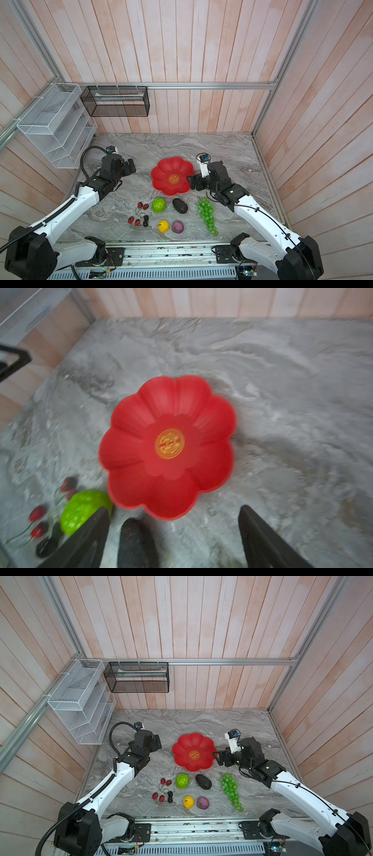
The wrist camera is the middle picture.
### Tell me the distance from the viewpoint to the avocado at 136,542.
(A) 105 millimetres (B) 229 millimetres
B

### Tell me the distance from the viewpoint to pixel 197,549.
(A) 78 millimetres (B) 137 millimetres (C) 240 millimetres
C

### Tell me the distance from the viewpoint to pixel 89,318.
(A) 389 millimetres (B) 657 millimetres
B

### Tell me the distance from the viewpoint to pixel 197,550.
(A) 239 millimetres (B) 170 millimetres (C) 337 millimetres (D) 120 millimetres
A

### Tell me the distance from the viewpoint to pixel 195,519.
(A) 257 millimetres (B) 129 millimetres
A

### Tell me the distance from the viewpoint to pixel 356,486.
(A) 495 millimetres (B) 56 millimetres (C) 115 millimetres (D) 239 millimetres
D

